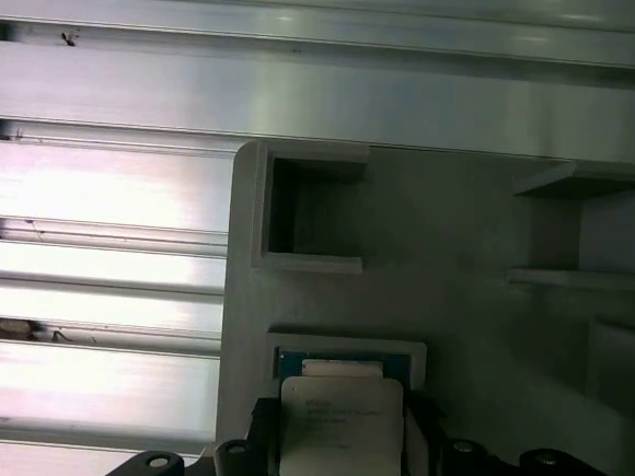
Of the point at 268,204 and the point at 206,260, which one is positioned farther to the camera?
the point at 206,260

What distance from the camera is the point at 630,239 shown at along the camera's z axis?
13.7 cm

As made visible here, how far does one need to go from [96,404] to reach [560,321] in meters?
0.181

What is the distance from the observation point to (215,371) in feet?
0.544

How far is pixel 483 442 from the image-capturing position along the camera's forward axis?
162 millimetres

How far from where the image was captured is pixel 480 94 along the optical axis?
0.555ft

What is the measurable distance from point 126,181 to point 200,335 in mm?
67

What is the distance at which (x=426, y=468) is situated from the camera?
11.9 centimetres

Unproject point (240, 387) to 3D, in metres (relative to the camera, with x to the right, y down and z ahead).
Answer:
(-0.029, 0.056, 0.159)

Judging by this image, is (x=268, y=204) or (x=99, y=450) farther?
(x=99, y=450)

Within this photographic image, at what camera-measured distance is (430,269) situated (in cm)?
16.2

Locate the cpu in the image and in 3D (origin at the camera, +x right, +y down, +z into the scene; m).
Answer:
(342, 434), at (0.009, 0.069, 0.149)

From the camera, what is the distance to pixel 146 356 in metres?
0.166

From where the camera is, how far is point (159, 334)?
0.168 m

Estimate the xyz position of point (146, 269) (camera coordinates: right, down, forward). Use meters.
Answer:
(-0.067, 0.012, 0.168)

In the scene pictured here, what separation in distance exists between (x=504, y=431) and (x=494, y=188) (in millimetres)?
92

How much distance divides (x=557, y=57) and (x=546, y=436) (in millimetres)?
147
